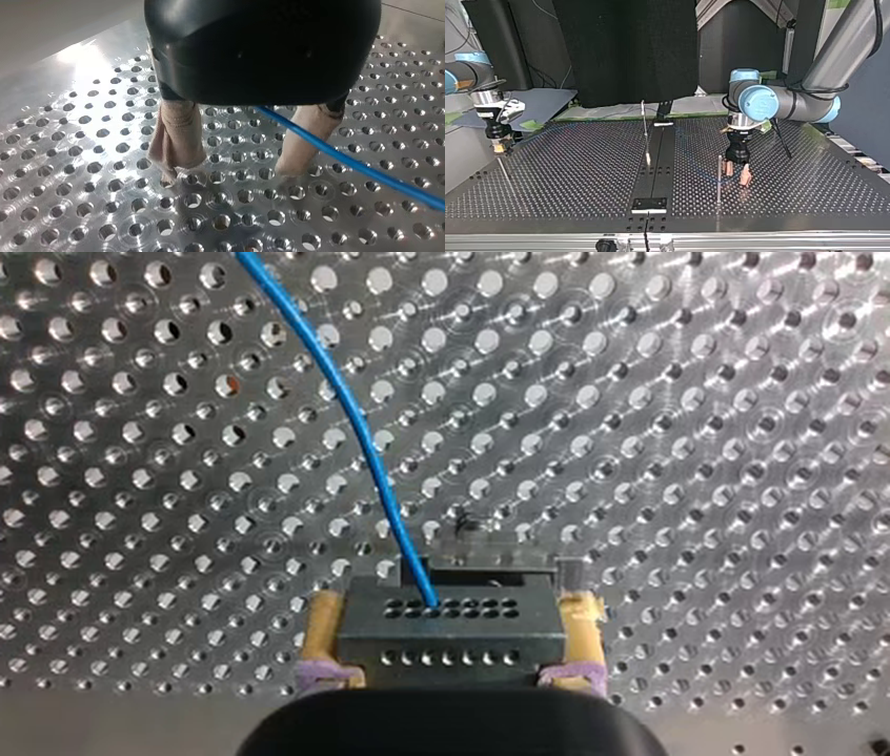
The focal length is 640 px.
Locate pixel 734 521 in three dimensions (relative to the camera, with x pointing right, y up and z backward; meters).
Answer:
(0.122, -0.008, -0.269)

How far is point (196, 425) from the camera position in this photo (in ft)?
0.841

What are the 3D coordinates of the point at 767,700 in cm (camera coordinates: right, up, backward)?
(15.6, -9.5, -30.8)

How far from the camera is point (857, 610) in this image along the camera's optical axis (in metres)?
0.286

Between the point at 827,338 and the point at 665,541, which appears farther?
the point at 665,541

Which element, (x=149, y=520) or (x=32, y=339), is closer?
(x=32, y=339)

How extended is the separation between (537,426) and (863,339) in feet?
0.403

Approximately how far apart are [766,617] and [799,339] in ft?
0.405

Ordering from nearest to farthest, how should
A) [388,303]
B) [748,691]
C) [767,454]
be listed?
[388,303], [767,454], [748,691]

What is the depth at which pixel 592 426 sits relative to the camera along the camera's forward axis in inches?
9.97

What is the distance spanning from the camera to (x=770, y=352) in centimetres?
24.0

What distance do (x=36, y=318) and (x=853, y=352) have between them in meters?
0.304

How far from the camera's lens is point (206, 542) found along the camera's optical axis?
279mm

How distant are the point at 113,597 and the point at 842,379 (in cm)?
31.9

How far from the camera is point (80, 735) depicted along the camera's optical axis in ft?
1.072

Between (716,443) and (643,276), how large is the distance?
0.073 metres

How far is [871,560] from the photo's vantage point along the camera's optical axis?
0.909ft

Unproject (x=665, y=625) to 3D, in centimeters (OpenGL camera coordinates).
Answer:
(10.1, -5.6, -29.1)

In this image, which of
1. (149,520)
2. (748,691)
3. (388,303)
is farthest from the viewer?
(748,691)

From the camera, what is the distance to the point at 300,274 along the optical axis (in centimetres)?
23.3

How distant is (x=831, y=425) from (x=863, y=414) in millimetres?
12

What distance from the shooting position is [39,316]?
0.789 ft

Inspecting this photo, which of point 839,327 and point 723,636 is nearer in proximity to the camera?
point 839,327
